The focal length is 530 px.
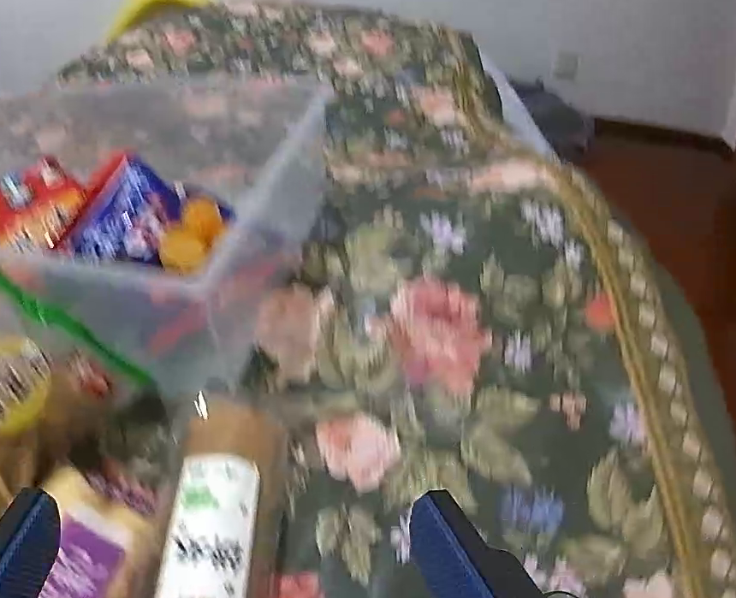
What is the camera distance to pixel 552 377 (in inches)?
9.08

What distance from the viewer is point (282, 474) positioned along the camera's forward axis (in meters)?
0.181

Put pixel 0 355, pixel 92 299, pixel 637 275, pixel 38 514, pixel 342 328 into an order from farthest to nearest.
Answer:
pixel 637 275 → pixel 342 328 → pixel 92 299 → pixel 0 355 → pixel 38 514

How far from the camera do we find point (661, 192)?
1590 mm

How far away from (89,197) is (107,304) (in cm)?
9.6

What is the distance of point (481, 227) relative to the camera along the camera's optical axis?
275 mm

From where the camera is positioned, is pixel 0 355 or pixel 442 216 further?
pixel 442 216

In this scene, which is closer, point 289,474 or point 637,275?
point 289,474

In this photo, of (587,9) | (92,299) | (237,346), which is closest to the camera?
(92,299)

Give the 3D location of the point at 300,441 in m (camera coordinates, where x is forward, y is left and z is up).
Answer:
(0.205, 0.026, -0.056)

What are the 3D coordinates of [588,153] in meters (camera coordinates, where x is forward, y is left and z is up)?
(1.459, -0.680, 0.440)

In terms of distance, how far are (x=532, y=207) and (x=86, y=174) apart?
290 millimetres

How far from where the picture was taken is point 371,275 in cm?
25.5

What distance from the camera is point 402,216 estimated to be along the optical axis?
0.285 metres

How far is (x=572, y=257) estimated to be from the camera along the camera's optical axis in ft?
0.876

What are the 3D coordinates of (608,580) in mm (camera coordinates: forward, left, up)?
(160, -95, -96)

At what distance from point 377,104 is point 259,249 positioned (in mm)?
419

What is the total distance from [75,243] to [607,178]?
169.7cm

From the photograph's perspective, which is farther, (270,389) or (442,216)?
(442,216)

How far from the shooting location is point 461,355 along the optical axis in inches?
9.34

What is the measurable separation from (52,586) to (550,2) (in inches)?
73.19

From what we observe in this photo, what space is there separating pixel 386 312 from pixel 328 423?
6.0 centimetres

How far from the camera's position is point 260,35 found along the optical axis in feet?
2.162
